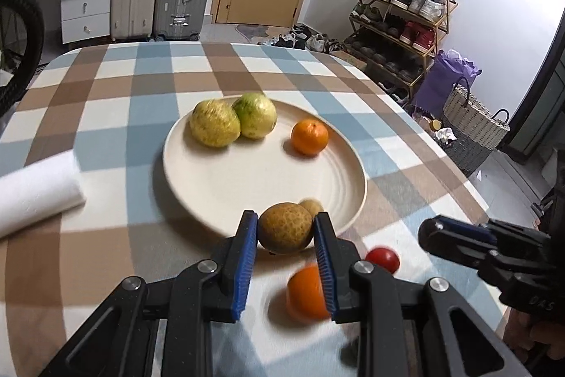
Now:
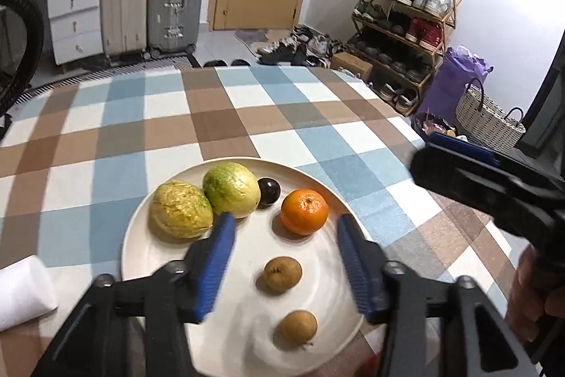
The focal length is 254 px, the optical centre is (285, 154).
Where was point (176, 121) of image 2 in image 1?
[201, 75]
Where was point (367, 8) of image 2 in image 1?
[365, 9]
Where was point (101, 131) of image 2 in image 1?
[134, 78]
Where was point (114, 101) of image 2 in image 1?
[144, 58]
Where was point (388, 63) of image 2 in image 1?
[382, 63]
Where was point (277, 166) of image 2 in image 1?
[289, 106]
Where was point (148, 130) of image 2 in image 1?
[177, 79]
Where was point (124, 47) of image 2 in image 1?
[131, 31]
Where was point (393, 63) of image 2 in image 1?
[386, 63]
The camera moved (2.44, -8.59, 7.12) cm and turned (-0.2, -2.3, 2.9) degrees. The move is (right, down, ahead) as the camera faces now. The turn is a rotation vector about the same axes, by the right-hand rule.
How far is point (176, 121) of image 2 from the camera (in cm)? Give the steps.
Match in image 1: (201, 75)
Lens distortion: too large to triangulate
Estimated depth ≈ 35.6 cm
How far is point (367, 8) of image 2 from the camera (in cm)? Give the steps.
Match in image 1: (365, 9)
Lens distortion: too large to triangulate
Estimated depth ≈ 169.1 cm
